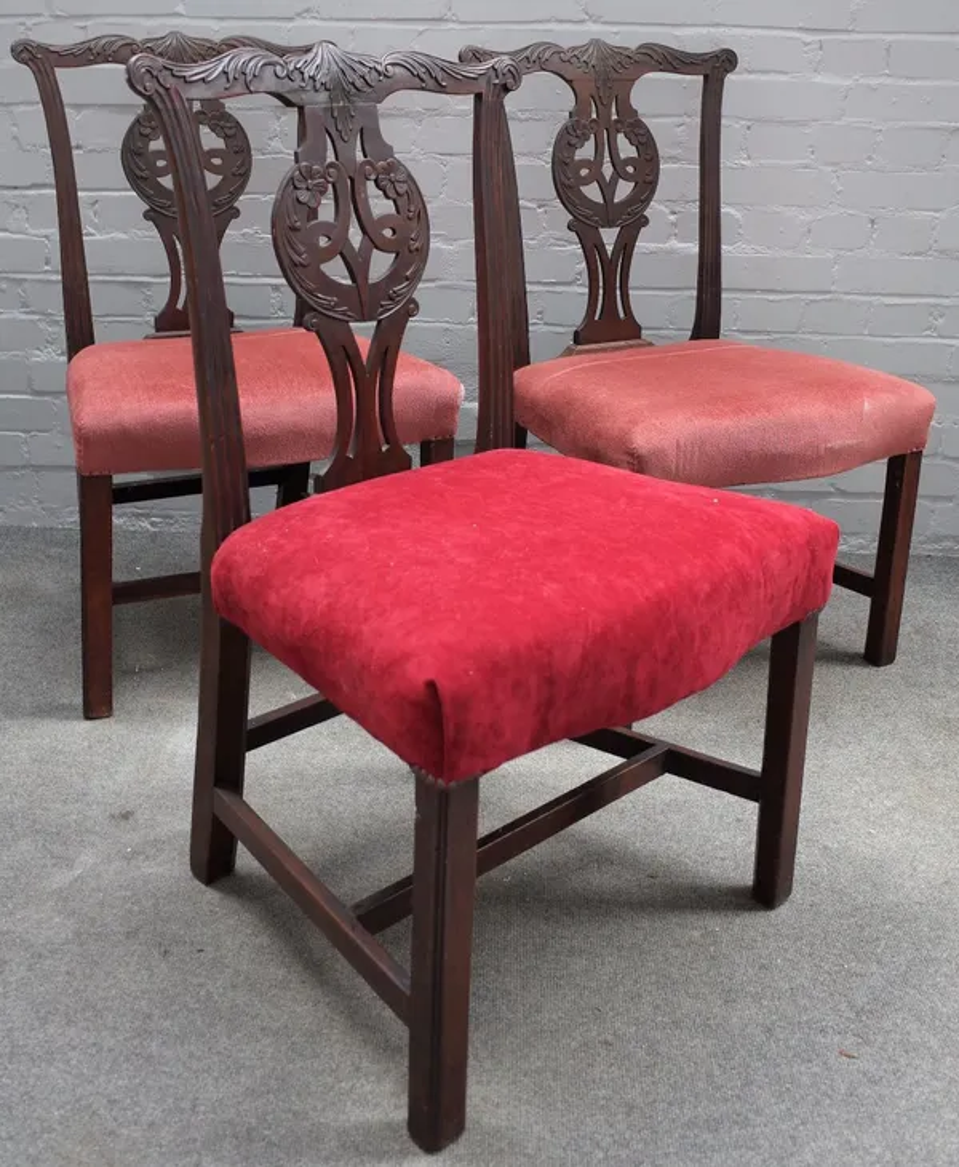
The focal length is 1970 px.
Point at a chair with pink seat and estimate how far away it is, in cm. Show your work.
Pixel: (157, 368)
Edge pixels: (109, 713), (143, 42)
Size in the image = √((143 - 109)² + (713 - 42)²) = 672 px
Actual size ≈ 99.8 cm
Distance from the camera = focal length · actual size / size in the image = 1970 · 99.8 / 672 = 292.6 cm
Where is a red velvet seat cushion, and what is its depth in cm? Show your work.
Pixel: (515, 600)
Edge pixels: (222, 614), (827, 581)
Size in the image = √((827 - 222)² + (614 - 581)²) = 606 px
Actual size ≈ 64.1 cm
Distance from the camera = focal length · actual size / size in the image = 1970 · 64.1 / 606 = 208.4 cm
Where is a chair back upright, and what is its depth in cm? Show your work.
Pixel: (330, 243)
Edge pixels: (330, 47), (330, 483)
Size in the image = 483 - 47 = 436 px
Actual size ≈ 51.5 cm
Distance from the camera = focal length · actual size / size in the image = 1970 · 51.5 / 436 = 232.7 cm
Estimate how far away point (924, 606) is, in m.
3.475
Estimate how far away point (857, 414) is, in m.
2.887
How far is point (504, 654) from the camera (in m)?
1.948
